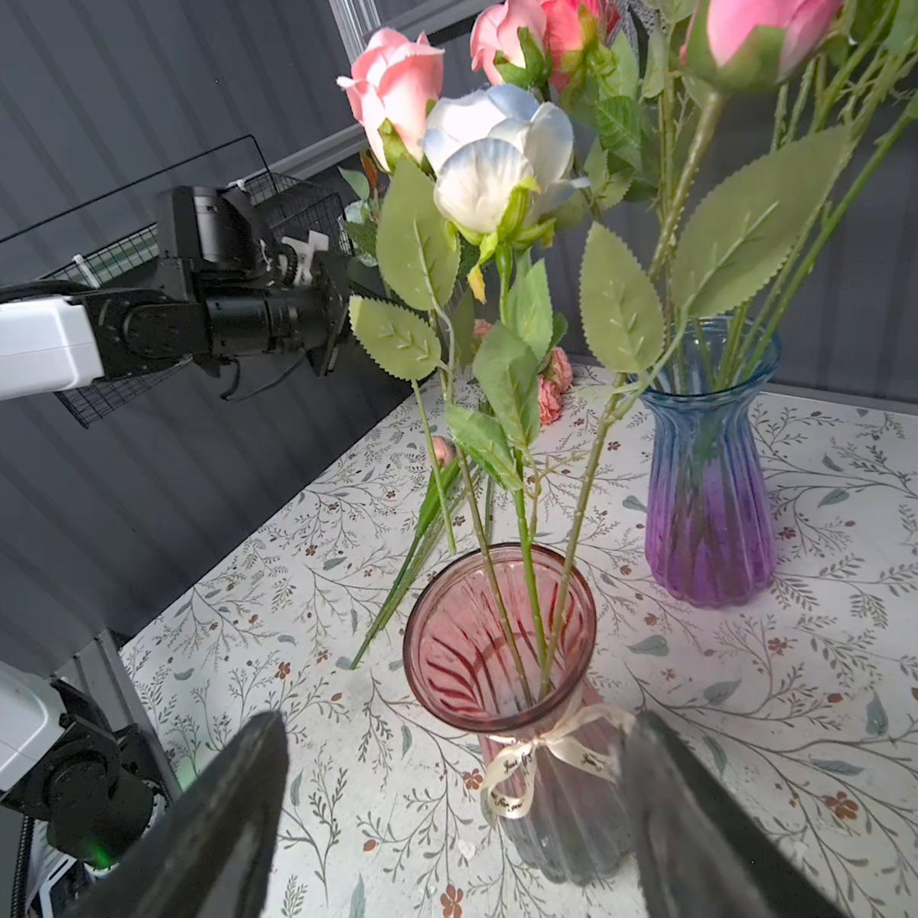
In a left-right flipped copy of this picture, which side would the blue-to-purple vase at pixel x=709, y=521 be on relative to the white-bloomed flower at pixel x=495, y=141, left or right? -> Left
If someone accidentally deleted half the image and the blue-to-purple vase at pixel x=709, y=521 vanished, which half went, left or right? -> Right
If both were the same real size, which would look bigger in the photo: the white-bloomed flower at pixel x=495, y=141 or the blue-to-purple vase at pixel x=709, y=521? -> The white-bloomed flower
Is the gripper's left side, from the camera's view, the side facing the pink vase at pixel x=571, y=836? -> No
